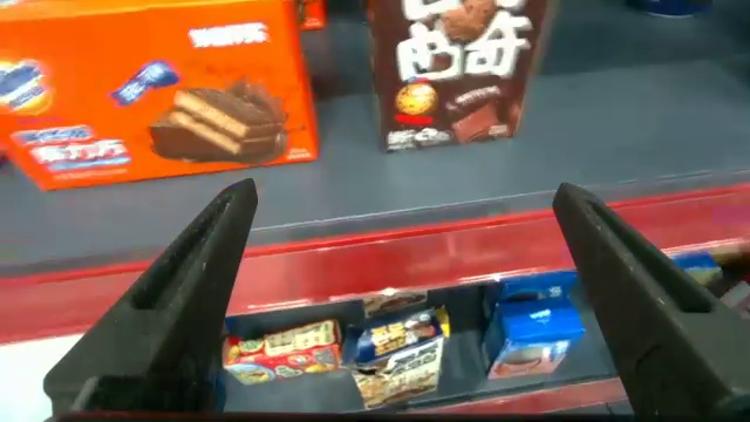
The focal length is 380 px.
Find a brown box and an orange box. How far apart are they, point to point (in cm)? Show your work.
Brown box: at (457, 48), depth ≈ 20.2 cm
Orange box: at (155, 89), depth ≈ 20.1 cm
Difference across the image ≈ 16.2 cm
Depth difference = 20.2 - 20.1 = 0.1 cm
Straight-line distance = √(difference across the image² + depth difference²) = √(16.2² + 0.1²) = 16.2 cm
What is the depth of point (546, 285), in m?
0.523
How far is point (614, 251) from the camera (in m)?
0.092
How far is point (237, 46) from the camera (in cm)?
18.6
